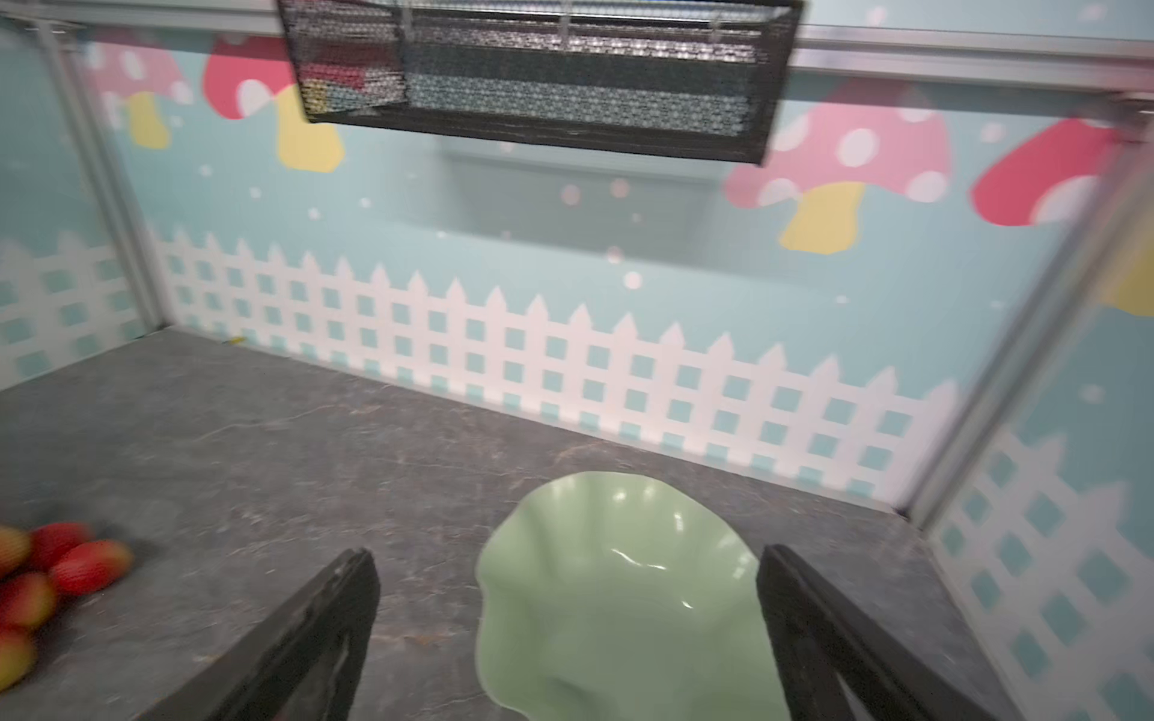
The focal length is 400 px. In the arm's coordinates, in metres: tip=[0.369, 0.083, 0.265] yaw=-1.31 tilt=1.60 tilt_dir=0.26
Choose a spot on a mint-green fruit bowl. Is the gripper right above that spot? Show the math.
Mint-green fruit bowl: at (622, 629)
Where the gripper would land: below the image
Error right in the image ≈ 0.074 m
Error up in the image ≈ 0.144 m
Image right, in the arm's axes = (cos(yaw), sin(yaw)) = (cos(-1.31), sin(-1.31)) = (0.258, -0.966)
Image up, in the arm's axes = (-sin(yaw), cos(yaw)) = (0.966, 0.258)
Move = error right × image right + error up × image up = 0.074 × (0.258, -0.966) + 0.144 × (0.966, 0.258) = (0.158, -0.034) m
Target = tip + move = (0.369, 0.083) + (0.158, -0.034) = (0.527, 0.049) m
Distance to move = √(0.158² + (-0.034)²) = 0.162 m
Lined up (within 0.02 m)? 0.162 ≥ 0.02, so no
